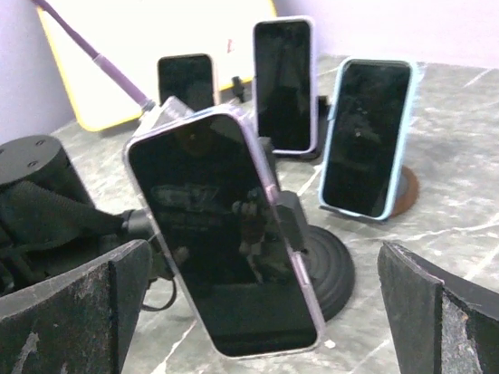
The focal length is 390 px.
How far would the fingers have to move in a straight line to touch the dark phone at (185, 71) (centimetres)? Round it.
About 36 cm

